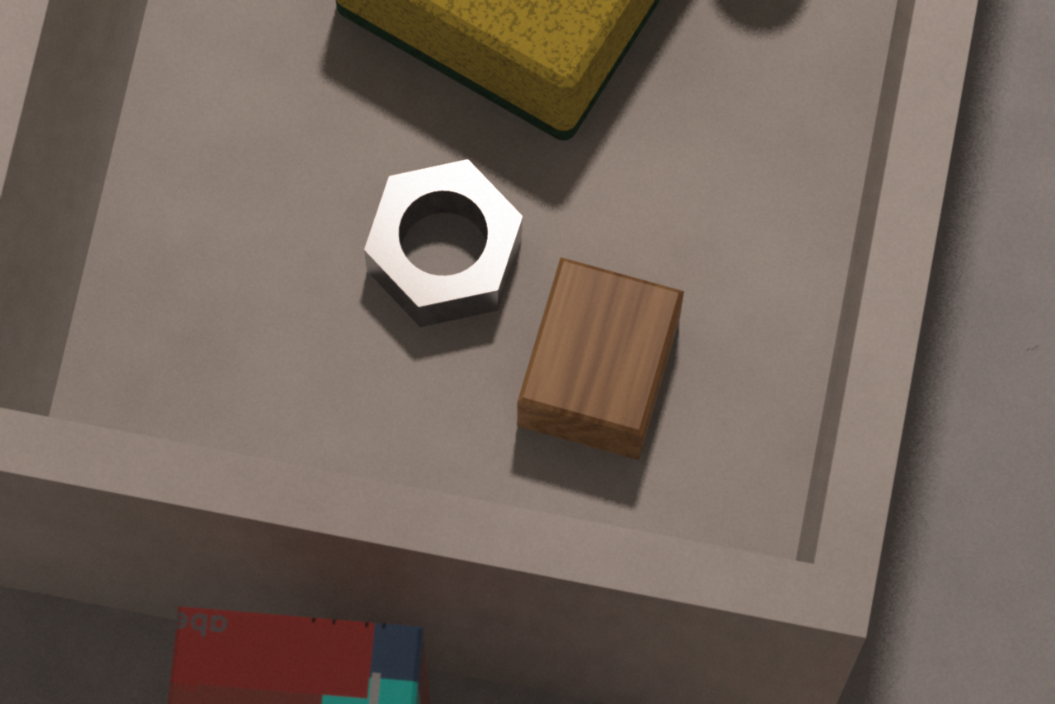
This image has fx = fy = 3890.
Question: I'd like the distance from the camera to the block located at 599,358. Use a full sentence.
Answer: The distance from the camera to the block located at 599,358 is 87.6 cm.

Question: Tell me the distance from the viewpoint to the nut located at 428,199. Use a full sentence.
Answer: By my estimate, the nut located at 428,199 is 89.8 cm from the camera.

Question: Find the distance between the block located at 599,358 and the point at 926,10. Use a full sentence.
Answer: The straight-line distance between the block located at 599,358 and the point at 926,10 is 12.4 cm.

Question: Which object has the greater depth, the point at 644,31 or the point at 251,554? Use a full sentence.
Answer: In this photo, of the point at 644,31 and the point at 251,554, the more distant one is the point at 644,31.

Question: how far away is the point at 296,133 from the camera in this shot
Use a full sentence.
Answer: By my estimate, the point at 296,133 is 91.5 cm from the camera.

Question: Estimate the camera's range to the point at 276,334. Use a full sentence.
Answer: From where the picture was taken, the point at 276,334 is about 90.1 cm away.

Question: How far is the point at 674,416 from me, looking through this camera? Use a full sentence.
Answer: The distance from the camera to the point at 674,416 is 89.7 cm.

